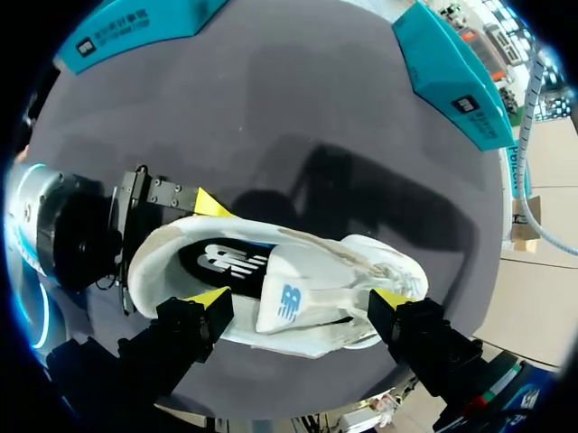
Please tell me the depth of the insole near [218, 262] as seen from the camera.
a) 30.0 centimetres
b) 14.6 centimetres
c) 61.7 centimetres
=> b)
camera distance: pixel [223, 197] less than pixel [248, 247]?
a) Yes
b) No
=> b)
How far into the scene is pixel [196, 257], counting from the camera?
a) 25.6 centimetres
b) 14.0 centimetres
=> b)
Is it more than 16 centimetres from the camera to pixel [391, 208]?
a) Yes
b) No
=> a)
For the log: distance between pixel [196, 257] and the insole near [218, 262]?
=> 2.0 centimetres
